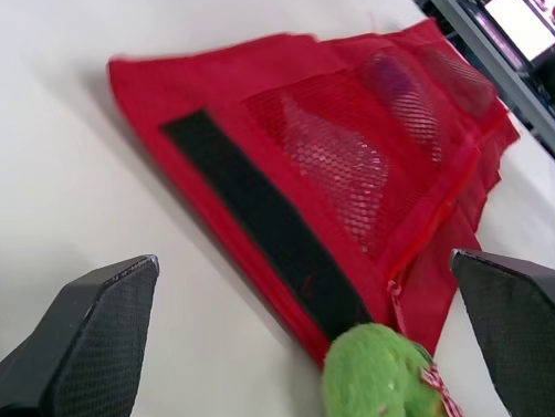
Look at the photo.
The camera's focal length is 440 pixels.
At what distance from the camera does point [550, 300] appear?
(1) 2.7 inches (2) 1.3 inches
(1) 2.7 inches
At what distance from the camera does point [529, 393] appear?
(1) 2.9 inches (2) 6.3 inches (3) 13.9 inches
(1) 2.9 inches
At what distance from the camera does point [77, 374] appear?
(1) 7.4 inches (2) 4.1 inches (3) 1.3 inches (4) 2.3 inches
(4) 2.3 inches
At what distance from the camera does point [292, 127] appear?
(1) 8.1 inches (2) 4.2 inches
(1) 8.1 inches
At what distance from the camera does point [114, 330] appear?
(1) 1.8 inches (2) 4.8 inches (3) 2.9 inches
(3) 2.9 inches
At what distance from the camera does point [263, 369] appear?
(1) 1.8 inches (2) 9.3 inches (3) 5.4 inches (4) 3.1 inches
(3) 5.4 inches
